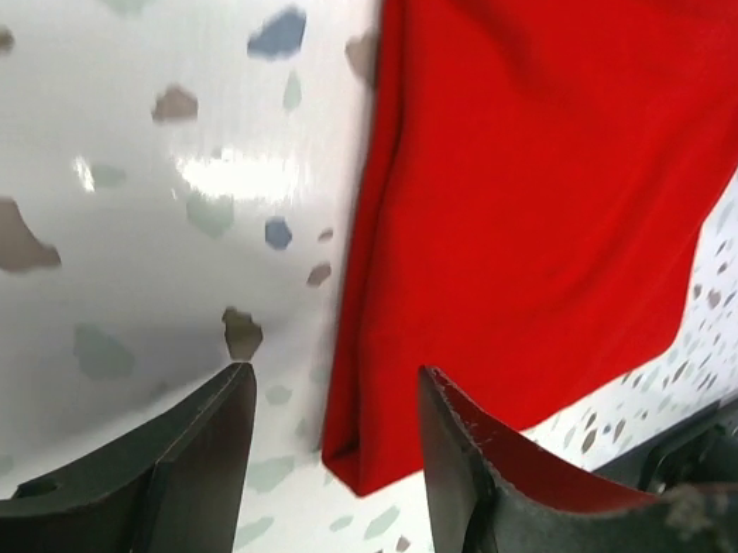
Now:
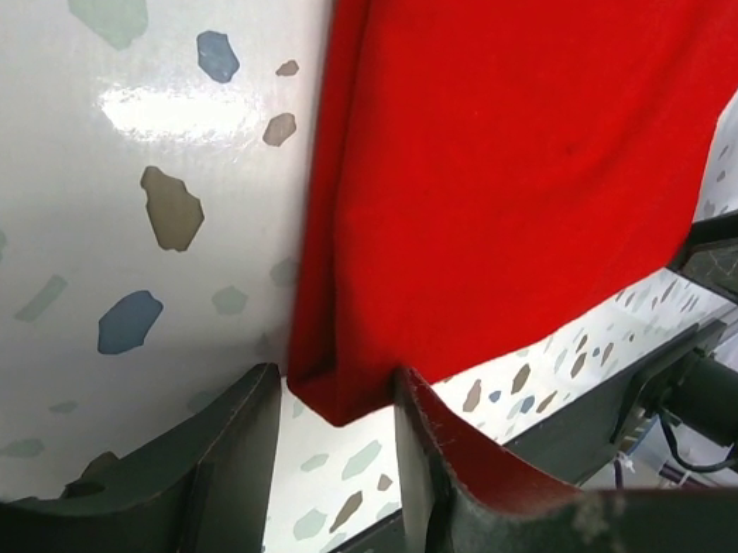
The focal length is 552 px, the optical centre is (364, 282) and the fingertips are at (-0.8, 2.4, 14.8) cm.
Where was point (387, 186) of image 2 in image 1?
[397, 314]
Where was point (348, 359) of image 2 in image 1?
[367, 442]
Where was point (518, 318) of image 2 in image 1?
[517, 404]
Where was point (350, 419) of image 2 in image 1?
[371, 489]
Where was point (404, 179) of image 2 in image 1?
[411, 308]
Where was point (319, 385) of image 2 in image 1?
[347, 461]
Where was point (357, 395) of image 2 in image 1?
[377, 467]
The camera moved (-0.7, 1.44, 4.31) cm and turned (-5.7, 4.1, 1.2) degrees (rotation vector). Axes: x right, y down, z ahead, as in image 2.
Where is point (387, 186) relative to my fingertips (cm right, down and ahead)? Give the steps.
In image 1: (397, 314)
Lens distortion: small
Corrected for the turn = (397, 314) rotated by (5.7, -4.1, -1.2) degrees = (358, 259)
Disparity in y = 259 - 186 = 73 px
Pixels from centre = 259 - 282 = -23 px
Depth = (focal length × move down - pixels from centre × move ahead) / disparity = (552 × 1.44 - (-23) × 4.31) / 73 = (794.88 - (-99.13)) / 73 = 894.01 / 73 = 12.2 cm
Right of the camera = (x - centre x) × depth / focal length = (387 - 364) × 12.2 / 552 = 0.5 cm
Down from the camera = (y - centre y) × depth / focal length = (186 - 282) × 12.2 / 552 = -2.1 cm
Offset = (right, down, depth) - fingertips = (0.5, -2.1, 12.2) - (-0.8, 2.4, 14.8) = (1.3, -4.5, -2.6) cm
Is that point where the fingertips would close? no
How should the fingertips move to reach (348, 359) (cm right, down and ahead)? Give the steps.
In image 1: (367, 442)
Lens distortion: small
Corrected for the turn = (367, 442) rotated by (5.7, -4.1, -1.2) degrees = (331, 384)
Disparity in y = 384 - 359 = 25 px
Pixels from centre = 384 - 282 = 102 px
Depth = (focal length × move down - pixels from centre × move ahead) / disparity = (552 × 1.44 - 102 × 4.31) / 25 = (794.88 - 439.62) / 25 = 355.26 / 25 = 14.2 cm
Right of the camera = (x - centre x) × depth / focal length = (348 - 364) × 14.2 / 552 = -0.4 cm
Down from the camera = (y - centre y) × depth / focal length = (359 - 282) × 14.2 / 552 = 2.0 cm
Offset = (right, down, depth) - fingertips = (-0.4, 2.0, 14.2) - (-0.8, 2.4, 14.8) = (0.4, -0.4, -0.6) cm
Is that point where the fingertips would close? yes
